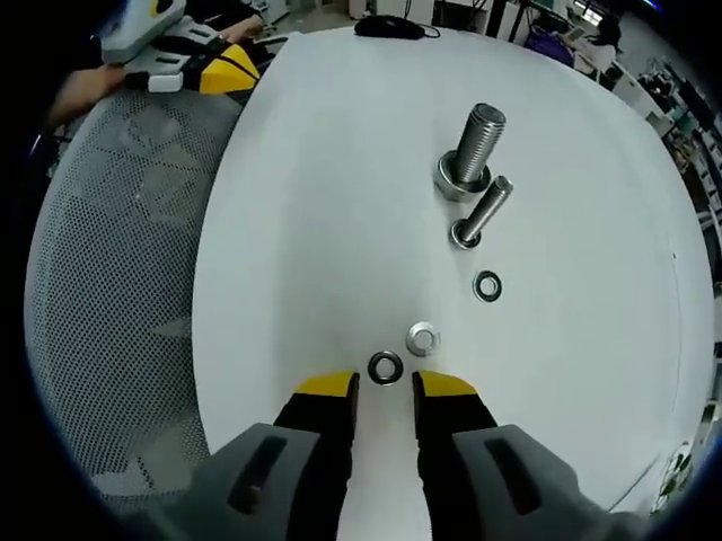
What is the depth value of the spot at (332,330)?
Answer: about 131 mm
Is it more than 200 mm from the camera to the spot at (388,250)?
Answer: no
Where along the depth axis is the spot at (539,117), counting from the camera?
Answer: about 185 mm
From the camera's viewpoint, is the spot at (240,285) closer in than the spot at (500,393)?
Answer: no
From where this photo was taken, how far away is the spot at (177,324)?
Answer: about 138 mm
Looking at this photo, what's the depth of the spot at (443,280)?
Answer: about 138 mm
